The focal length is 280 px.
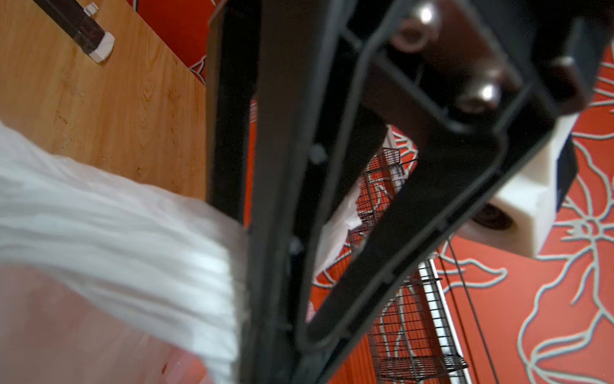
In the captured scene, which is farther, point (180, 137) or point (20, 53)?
point (180, 137)

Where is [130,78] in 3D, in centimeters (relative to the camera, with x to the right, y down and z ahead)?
(-29.3, -17.4, 41.6)

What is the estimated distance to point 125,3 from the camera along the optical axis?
0.432 meters

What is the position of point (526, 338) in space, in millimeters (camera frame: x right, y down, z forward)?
(356, 221, 516)

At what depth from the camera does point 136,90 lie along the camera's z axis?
42.4 cm

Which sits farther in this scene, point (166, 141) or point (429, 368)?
point (429, 368)

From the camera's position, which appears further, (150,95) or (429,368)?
(429,368)

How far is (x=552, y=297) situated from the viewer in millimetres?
521

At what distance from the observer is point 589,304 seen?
505 mm

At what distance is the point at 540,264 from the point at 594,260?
71mm

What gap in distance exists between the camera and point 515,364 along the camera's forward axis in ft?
1.678

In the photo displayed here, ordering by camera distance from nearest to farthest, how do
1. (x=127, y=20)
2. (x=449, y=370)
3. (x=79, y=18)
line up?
1. (x=79, y=18)
2. (x=127, y=20)
3. (x=449, y=370)

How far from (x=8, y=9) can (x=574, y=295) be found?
0.873 metres

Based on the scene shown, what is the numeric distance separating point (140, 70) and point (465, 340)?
72.1cm

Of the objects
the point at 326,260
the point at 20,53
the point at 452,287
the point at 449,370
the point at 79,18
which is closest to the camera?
the point at 326,260

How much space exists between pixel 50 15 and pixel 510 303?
809mm

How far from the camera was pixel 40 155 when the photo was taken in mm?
63

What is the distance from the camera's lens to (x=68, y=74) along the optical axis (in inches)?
12.40

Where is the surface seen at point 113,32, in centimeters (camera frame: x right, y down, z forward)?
(-31.3, -24.0, 39.8)

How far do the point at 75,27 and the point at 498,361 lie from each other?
798 mm

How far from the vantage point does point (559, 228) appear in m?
0.544

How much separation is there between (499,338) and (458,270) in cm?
11.1

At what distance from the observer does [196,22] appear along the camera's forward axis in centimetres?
55.0
